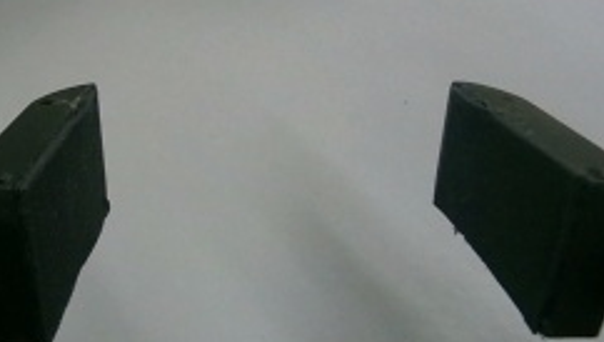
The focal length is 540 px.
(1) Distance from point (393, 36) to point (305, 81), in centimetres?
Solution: Around 3.6 cm, point to point.
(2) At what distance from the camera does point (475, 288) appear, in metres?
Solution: Roughly 0.147 m from the viewpoint.
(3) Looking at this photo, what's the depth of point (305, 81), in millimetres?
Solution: It's 192 mm away.
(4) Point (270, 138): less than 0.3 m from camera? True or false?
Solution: true
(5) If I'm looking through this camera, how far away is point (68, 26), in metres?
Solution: That's 0.229 m.
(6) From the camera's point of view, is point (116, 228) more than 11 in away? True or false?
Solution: false
